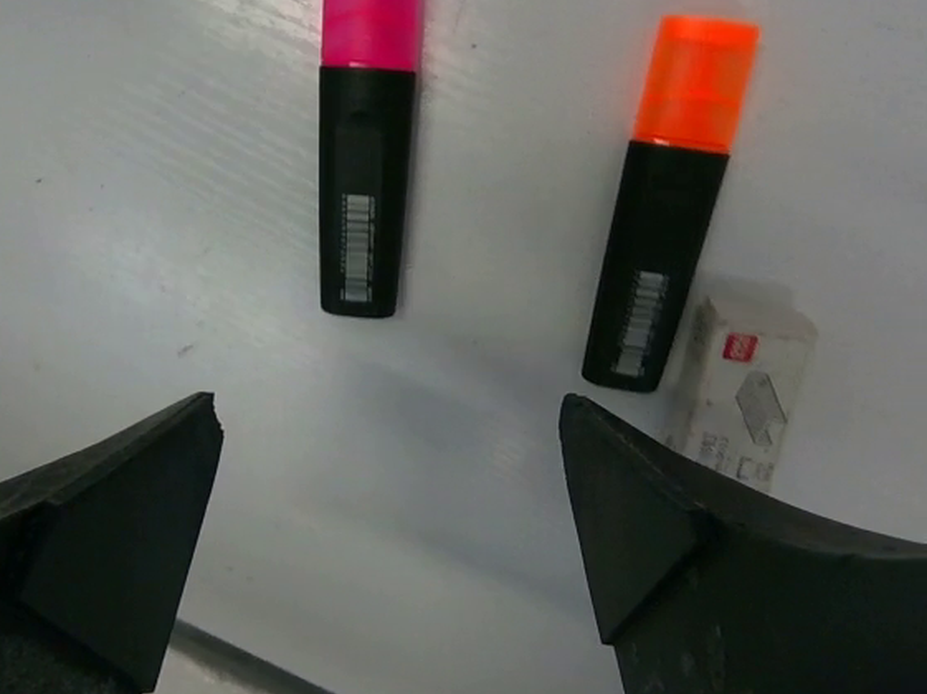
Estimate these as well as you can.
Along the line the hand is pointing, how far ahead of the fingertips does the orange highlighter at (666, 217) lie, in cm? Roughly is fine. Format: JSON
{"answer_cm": 6}
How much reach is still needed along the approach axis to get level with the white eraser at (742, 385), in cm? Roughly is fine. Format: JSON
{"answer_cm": 3}
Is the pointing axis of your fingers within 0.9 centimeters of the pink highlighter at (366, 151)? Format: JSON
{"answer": false}
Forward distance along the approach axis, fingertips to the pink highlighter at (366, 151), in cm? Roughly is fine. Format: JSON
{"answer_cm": 8}
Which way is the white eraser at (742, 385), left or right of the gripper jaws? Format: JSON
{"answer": "right"}
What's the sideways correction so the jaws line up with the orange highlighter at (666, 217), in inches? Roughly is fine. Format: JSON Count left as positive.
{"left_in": -3}
